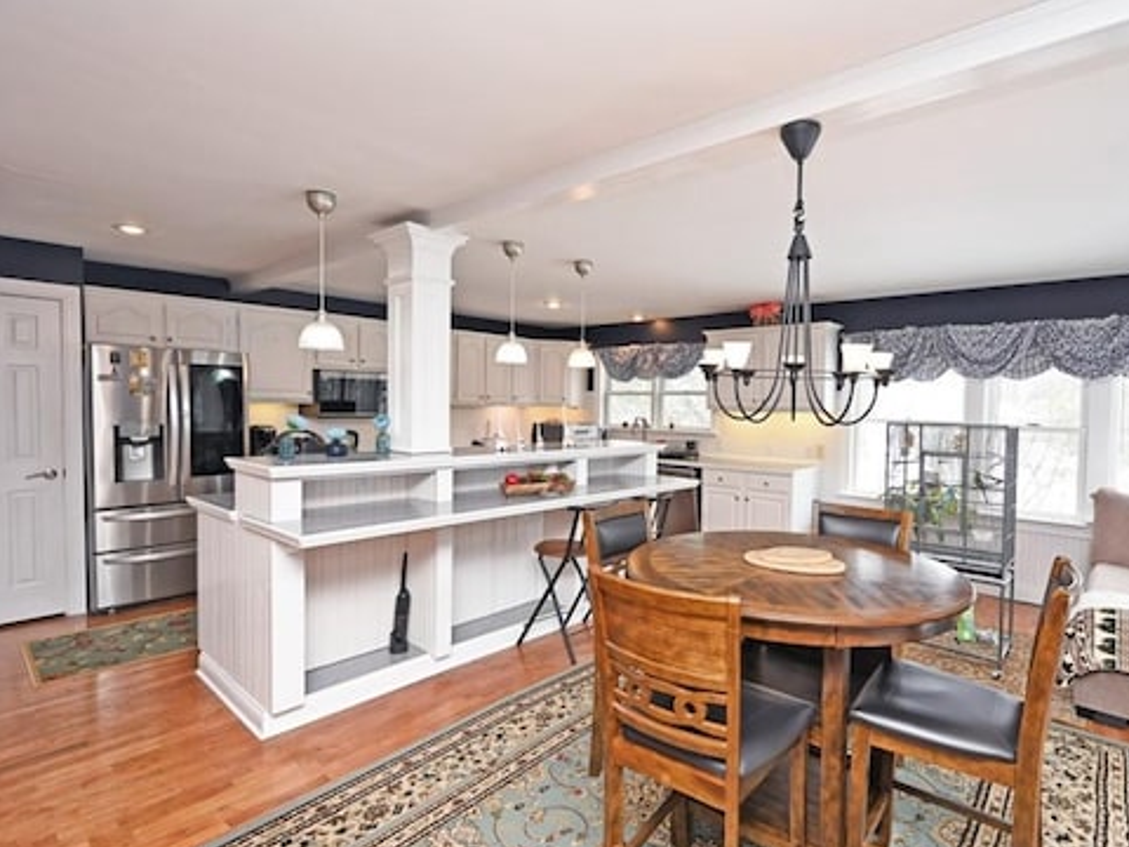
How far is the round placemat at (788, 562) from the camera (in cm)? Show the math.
Opposite edges: (743, 555), (845, 564)
Actual size ≈ 36.2 cm
Size in the image = sqrt((845 - 743)^2 + (564 - 555)^2) = 102 px
Focal length ≈ 650 px
Distance = focal length * actual size / size in the image = 650 * 36.2 / 102 = 230.7 cm
